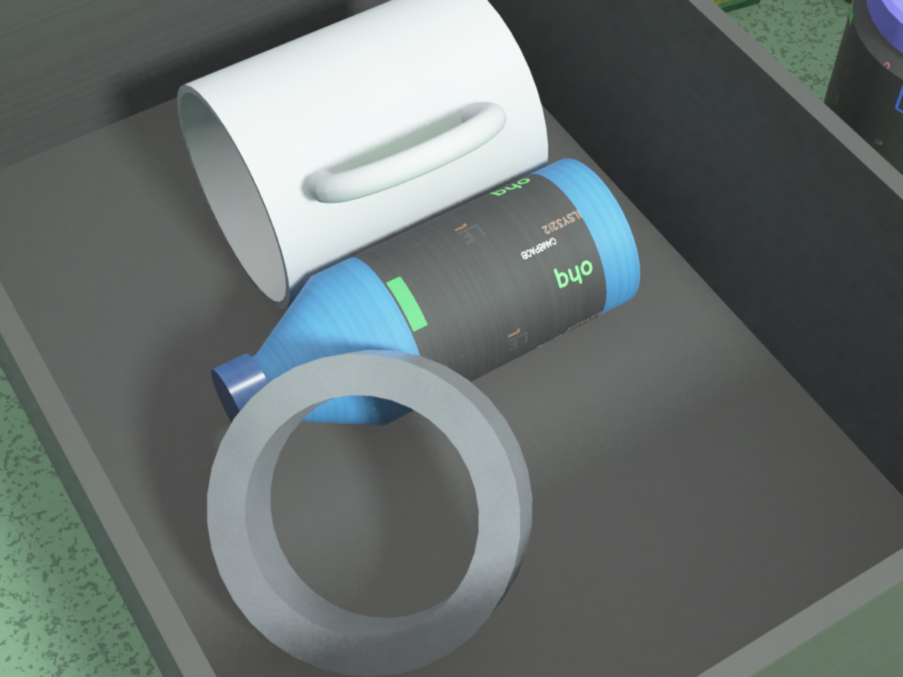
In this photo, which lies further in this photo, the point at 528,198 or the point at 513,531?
the point at 528,198

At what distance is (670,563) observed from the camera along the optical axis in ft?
1.61

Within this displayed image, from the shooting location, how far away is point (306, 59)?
1.675ft

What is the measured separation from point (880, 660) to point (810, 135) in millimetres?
166

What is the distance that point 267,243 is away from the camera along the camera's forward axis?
22.51 inches

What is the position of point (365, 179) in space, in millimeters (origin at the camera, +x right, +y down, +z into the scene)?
(-28, -53, 470)

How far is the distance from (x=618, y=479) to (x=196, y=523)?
5.94 inches

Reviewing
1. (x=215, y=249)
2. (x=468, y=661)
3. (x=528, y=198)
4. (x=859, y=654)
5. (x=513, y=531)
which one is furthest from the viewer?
(x=215, y=249)

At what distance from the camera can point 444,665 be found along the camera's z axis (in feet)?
1.54

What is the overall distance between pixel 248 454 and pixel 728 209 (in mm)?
201

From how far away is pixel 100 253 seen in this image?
0.57m

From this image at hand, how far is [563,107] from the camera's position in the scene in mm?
606

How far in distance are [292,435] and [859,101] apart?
0.25 metres

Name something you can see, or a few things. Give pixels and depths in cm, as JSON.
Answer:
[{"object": "bottle", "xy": [457, 290], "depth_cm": 49.2}]

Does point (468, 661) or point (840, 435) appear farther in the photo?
point (840, 435)

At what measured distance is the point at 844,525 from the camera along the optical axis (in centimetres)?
50.0

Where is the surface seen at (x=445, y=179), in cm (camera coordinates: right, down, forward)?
(-0.2, -5.8, 51.9)

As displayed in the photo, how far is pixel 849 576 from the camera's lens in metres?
0.49
